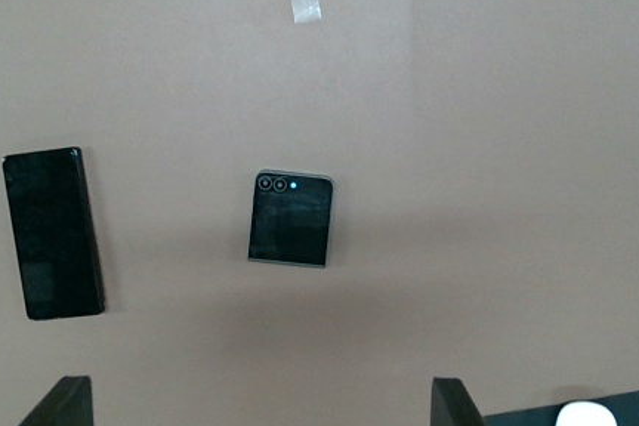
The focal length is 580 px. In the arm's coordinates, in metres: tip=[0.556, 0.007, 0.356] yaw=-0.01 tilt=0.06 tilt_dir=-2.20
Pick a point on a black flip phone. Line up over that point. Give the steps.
Black flip phone: at (46, 187)
Where the gripper would land: (301, 190)
Offset right in the image ≈ -0.235 m
Offset up in the image ≈ 0.007 m
Image right, in the arm's axes = (cos(yaw), sin(yaw)) = (cos(-0.01), sin(-0.01)) = (1.000, -0.010)
Image up, in the arm's axes = (-sin(yaw), cos(yaw)) = (0.010, 1.000)
Move = offset right × image right + offset up × image up = -0.235 × (1.000, -0.010) + 0.007 × (0.010, 1.000) = (-0.235, 0.009) m
Goal = tip + move = (0.556, 0.007) + (-0.235, 0.009) = (0.321, 0.016) m
Distance to move = √((-0.235)² + 0.009²) = 0.235 m
Lined up to begin with (within 0.02 m)? 0.235 ≥ 0.02, so no
